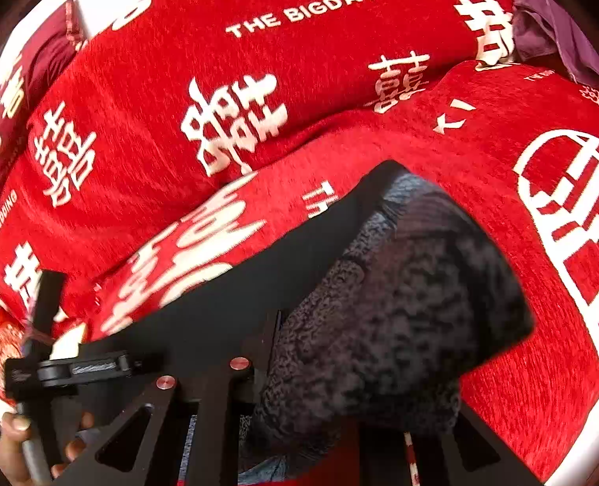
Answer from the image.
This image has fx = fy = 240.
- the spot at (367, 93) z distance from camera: 36.2 cm.
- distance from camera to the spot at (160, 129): 33.9 cm.
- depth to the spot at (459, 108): 26.2 cm.
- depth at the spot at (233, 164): 39.5 cm.
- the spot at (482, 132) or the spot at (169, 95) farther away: The spot at (169, 95).
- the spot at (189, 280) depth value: 26.0 cm.
